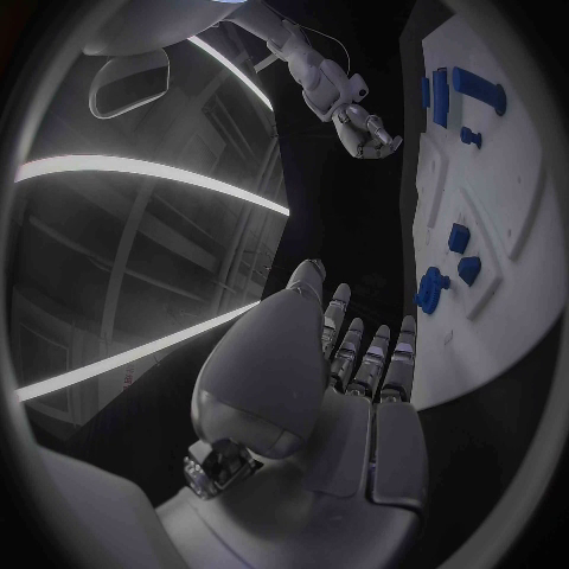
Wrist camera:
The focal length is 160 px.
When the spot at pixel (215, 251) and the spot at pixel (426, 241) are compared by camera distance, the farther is the spot at pixel (215, 251).
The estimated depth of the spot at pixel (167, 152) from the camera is 1.54 m.
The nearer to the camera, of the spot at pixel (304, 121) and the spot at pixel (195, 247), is the spot at pixel (304, 121).
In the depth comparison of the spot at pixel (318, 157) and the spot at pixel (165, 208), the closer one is the spot at pixel (318, 157).
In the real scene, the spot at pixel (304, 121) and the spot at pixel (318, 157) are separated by 0.28 m, point to point.
